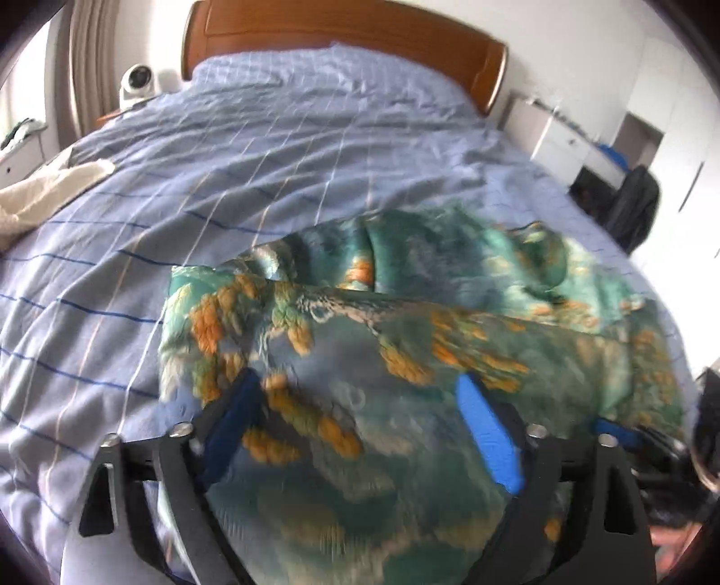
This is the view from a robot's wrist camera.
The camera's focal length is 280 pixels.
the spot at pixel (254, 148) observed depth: 34.1 centimetres.
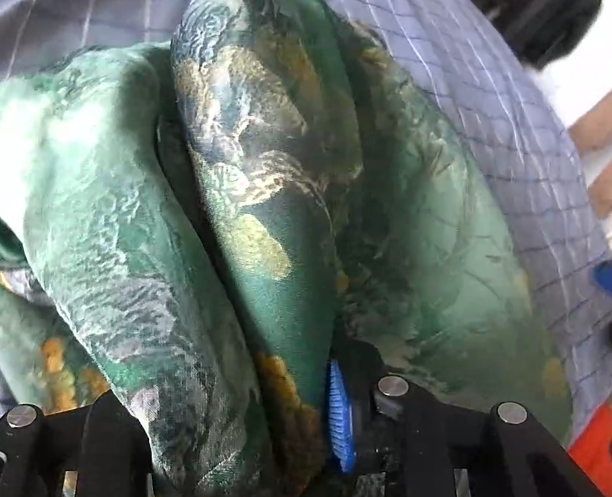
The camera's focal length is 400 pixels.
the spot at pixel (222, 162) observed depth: 9.5 centimetres.
